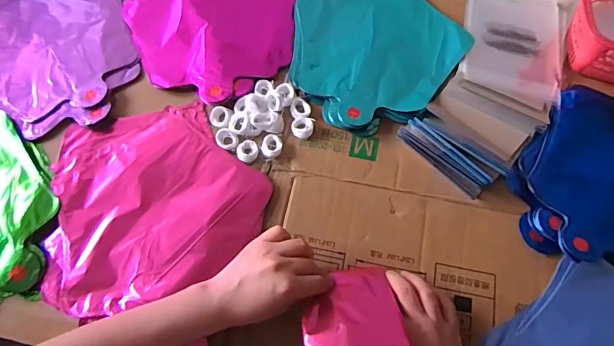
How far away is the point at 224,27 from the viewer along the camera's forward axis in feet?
1.957

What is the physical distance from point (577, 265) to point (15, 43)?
0.772 metres

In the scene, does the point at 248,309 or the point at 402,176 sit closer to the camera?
the point at 248,309

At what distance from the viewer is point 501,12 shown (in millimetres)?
627

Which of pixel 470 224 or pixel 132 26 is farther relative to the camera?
pixel 132 26

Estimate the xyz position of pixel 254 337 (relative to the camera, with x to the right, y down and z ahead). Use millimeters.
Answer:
(-54, 171, 444)

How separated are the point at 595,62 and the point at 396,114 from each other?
265 millimetres

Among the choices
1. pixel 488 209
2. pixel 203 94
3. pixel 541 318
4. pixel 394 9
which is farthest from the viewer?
pixel 394 9

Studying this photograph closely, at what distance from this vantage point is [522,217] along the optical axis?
1.618 ft

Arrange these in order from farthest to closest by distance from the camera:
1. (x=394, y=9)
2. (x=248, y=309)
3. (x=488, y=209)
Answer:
(x=394, y=9) → (x=488, y=209) → (x=248, y=309)

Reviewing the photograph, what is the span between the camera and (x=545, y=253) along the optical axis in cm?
47.7

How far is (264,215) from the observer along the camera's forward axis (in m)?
0.491

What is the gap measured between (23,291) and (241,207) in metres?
0.246

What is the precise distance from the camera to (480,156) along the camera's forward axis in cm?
48.7

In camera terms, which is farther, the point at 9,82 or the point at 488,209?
the point at 9,82

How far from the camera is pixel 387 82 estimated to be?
0.554m

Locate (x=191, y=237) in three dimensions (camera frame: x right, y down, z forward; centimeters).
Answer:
(-12.7, 7.1, 46.9)

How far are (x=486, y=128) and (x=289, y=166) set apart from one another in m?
0.251

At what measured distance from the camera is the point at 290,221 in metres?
0.492

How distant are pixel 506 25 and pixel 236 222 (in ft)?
1.531

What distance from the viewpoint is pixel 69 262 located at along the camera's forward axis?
463 mm

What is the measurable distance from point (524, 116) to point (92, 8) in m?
0.612

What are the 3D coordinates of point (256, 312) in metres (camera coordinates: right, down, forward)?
(-0.047, 0.130, 0.399)
